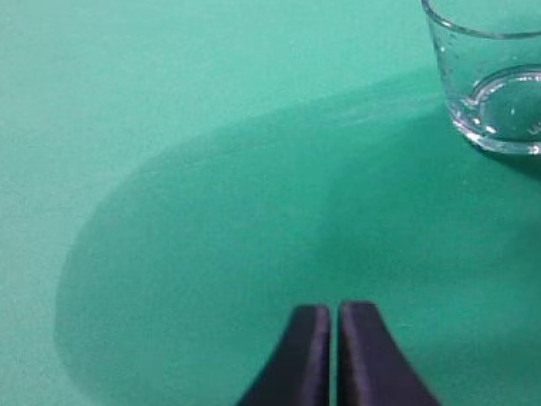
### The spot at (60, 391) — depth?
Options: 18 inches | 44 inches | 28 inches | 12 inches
12 inches

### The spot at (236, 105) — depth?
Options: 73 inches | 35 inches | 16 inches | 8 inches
16 inches

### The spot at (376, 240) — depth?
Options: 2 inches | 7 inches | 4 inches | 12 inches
12 inches

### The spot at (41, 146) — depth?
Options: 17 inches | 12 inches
17 inches

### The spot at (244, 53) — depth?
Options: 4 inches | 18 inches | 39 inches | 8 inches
18 inches

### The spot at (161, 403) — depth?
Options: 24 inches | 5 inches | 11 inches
11 inches

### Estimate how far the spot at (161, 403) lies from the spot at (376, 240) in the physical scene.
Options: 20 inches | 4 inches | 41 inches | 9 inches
4 inches

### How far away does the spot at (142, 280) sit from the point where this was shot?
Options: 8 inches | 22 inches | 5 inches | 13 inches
13 inches

